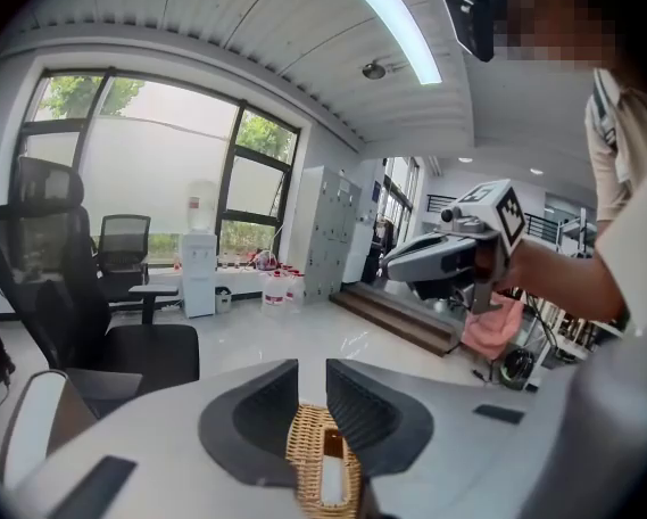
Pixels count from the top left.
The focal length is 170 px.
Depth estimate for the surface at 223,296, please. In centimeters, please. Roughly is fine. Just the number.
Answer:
164
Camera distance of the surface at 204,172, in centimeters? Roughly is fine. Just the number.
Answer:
168
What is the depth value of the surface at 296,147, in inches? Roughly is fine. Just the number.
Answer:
94
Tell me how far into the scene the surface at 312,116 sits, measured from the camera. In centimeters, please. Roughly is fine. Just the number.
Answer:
214
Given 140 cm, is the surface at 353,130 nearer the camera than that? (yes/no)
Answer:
no
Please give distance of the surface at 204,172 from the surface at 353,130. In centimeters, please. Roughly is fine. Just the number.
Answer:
247
